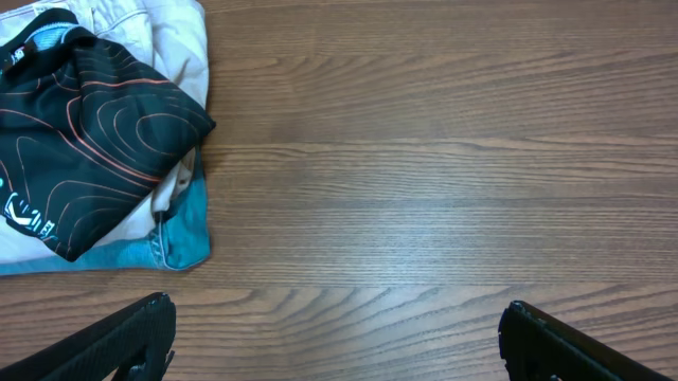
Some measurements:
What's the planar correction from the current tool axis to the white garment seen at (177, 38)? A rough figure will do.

Move 18 cm to the left and 6 cm up.

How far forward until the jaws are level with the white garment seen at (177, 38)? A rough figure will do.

Something like 34 cm.

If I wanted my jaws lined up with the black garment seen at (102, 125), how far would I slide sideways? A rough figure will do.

18 cm to the left, approximately.

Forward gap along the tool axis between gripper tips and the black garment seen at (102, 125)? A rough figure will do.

About 18 cm, forward only.

